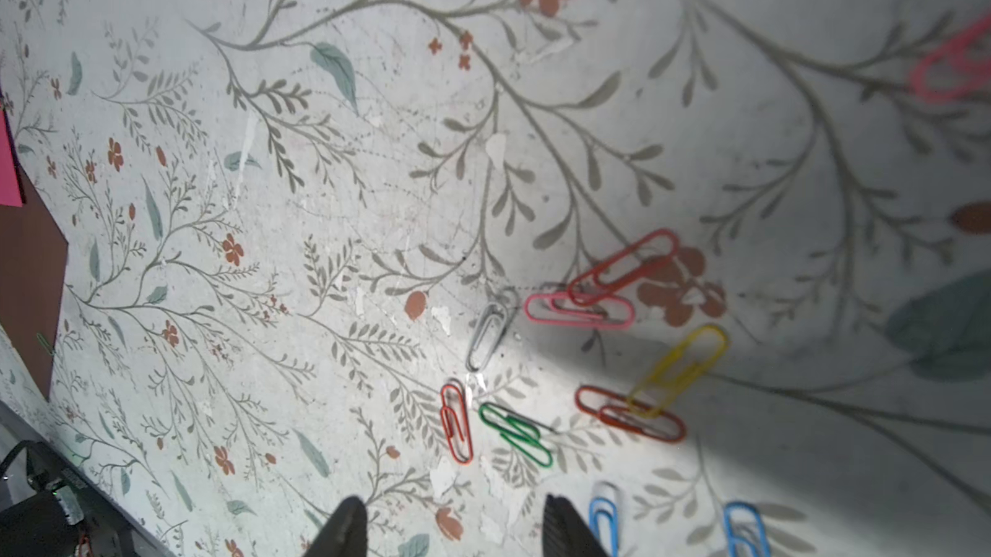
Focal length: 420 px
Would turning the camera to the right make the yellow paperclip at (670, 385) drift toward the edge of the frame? No.
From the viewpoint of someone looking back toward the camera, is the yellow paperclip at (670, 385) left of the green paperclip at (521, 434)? Yes.
